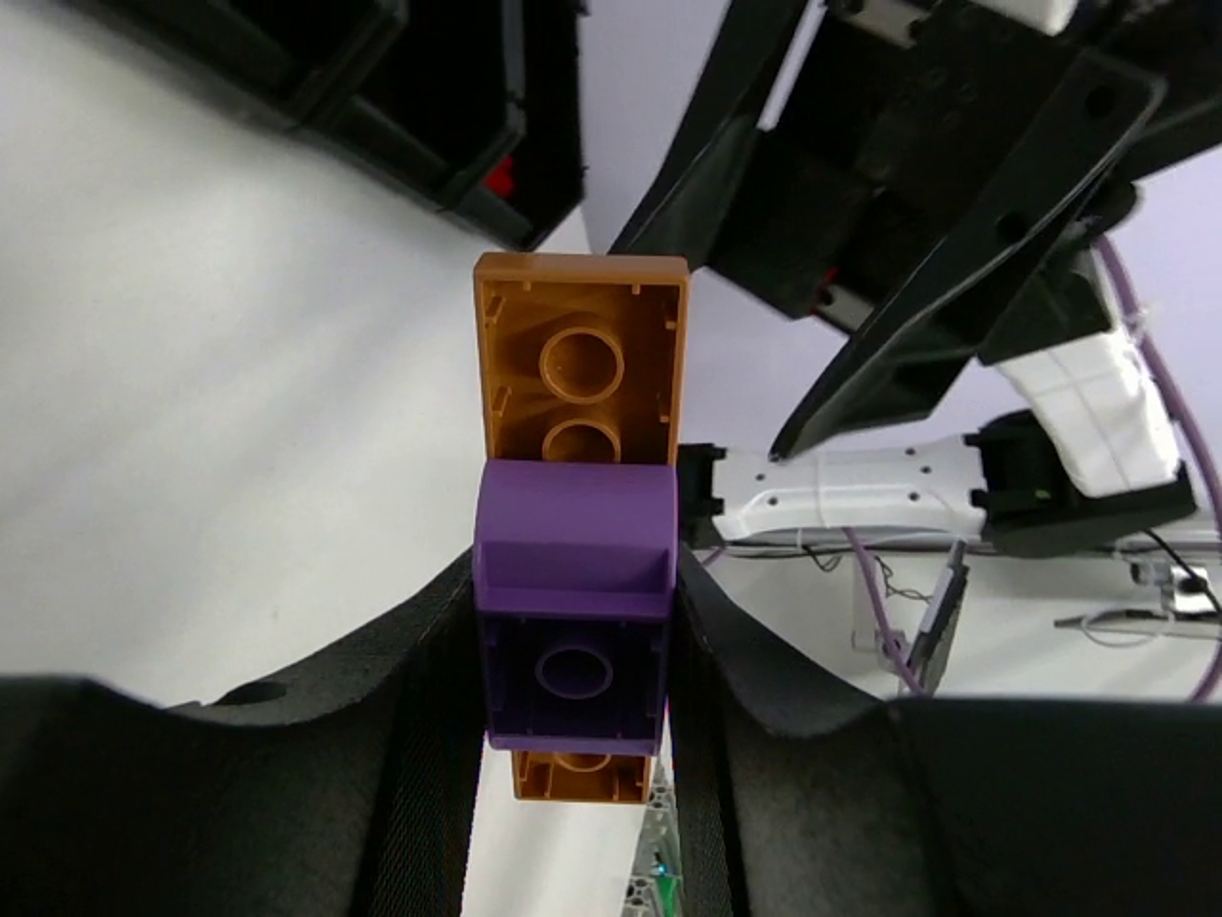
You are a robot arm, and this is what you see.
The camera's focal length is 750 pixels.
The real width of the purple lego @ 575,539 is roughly 29 mm.
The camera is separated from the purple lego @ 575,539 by 112 mm.
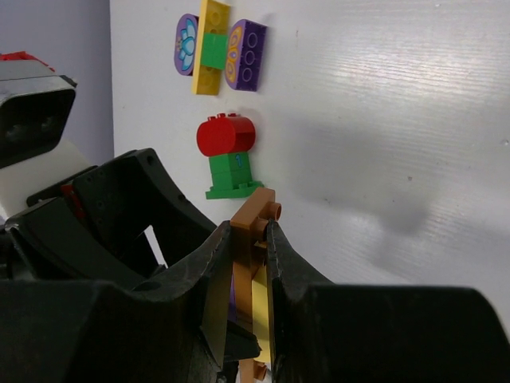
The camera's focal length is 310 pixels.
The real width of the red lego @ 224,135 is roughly 42 mm.
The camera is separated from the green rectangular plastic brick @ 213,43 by 314 mm.
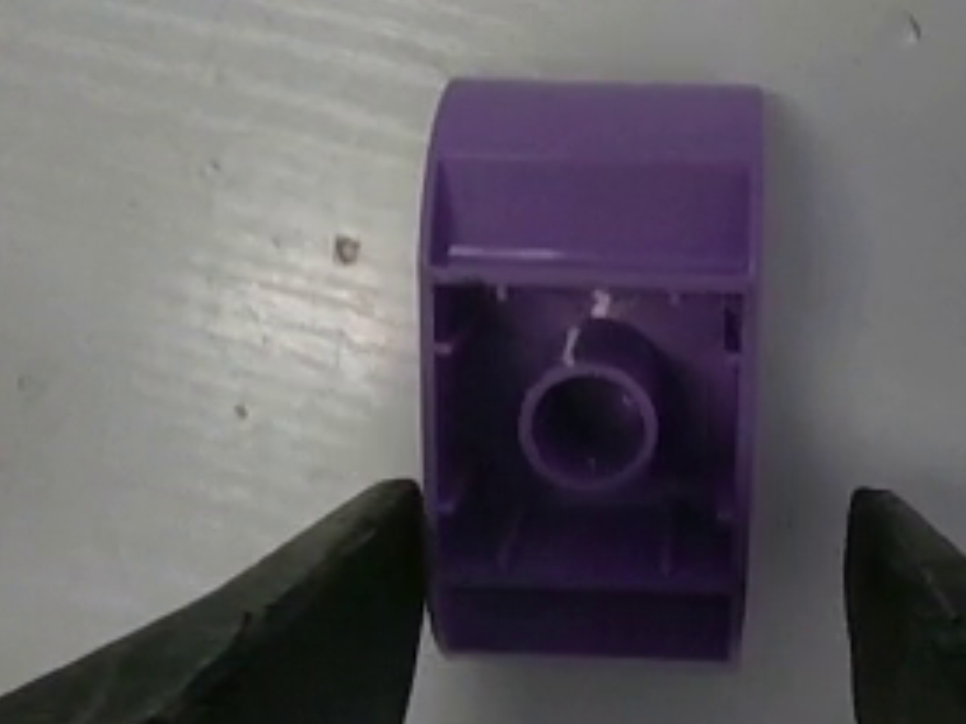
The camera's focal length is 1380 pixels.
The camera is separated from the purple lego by 126 mm.
